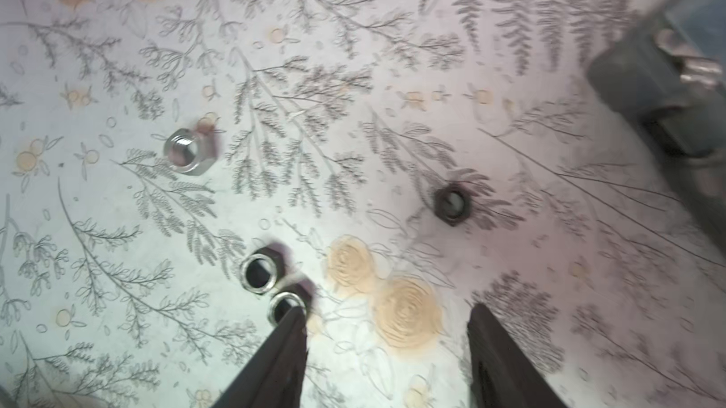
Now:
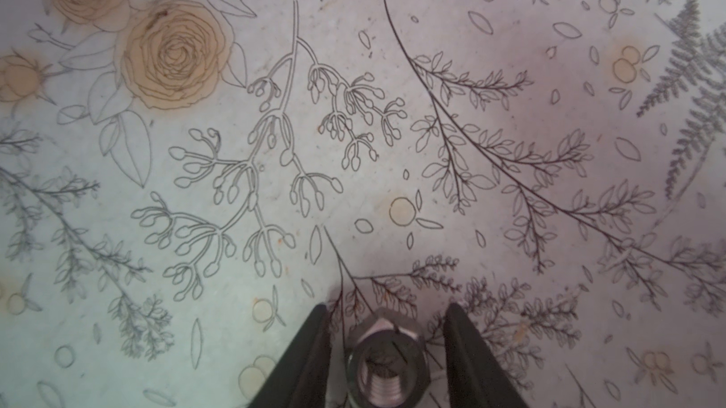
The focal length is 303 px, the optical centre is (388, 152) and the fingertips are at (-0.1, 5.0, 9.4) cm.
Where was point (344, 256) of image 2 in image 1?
[248, 61]
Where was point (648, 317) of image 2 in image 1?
[410, 75]
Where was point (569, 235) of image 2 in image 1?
[367, 38]
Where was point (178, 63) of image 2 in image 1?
out of view
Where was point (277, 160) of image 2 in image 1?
[211, 17]
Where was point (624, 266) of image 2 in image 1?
[397, 51]
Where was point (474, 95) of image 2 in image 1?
out of view
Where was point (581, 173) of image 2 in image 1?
[373, 6]
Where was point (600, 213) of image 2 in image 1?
[384, 25]
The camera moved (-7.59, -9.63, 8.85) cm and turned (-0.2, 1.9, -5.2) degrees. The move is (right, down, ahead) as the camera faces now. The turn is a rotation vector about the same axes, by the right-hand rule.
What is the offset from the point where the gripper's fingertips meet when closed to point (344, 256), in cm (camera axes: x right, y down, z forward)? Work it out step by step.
In image 1: (248, 61)
Lens distortion: small, but non-square pixels can throw off triangulation
Estimated depth ≈ 10.2 cm
Right of the camera ≈ -1.5 cm
Down from the camera ≈ 3.3 cm
From the fingertips = (right, down, depth) - fingertips = (-1.5, 3.3, 10.2) - (-0.1, 5.0, 9.4) = (-1.4, -1.7, 0.8) cm
Would closing now pinch that exact spot? maybe
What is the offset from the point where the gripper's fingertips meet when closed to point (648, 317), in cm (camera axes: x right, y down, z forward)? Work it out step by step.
In image 1: (410, 75)
Lens distortion: small
Without the rotation = (410, 75) rotated by (0.2, -1.9, 5.2) degrees = (407, 76)
Parallax in x = 407 - 648 = -241 px
Pixels from centre = 407 - 388 = 19 px
Depth = (focal length · move right - pixels from centre · move ahead) / parallax = (303 · (-7.59) - 19 · 8.85) / (-241) = (-2299.77 - 168.15) / (-241) = -2467.92 / (-241) = 10.2 cm
Right of the camera ≈ 8.8 cm
Down from the camera ≈ 5.2 cm
From the fingertips = (right, down, depth) - fingertips = (8.8, 5.2, 10.2) - (-0.1, 5.0, 9.4) = (8.9, 0.2, 0.8) cm
Would closing now pinch that exact spot? no
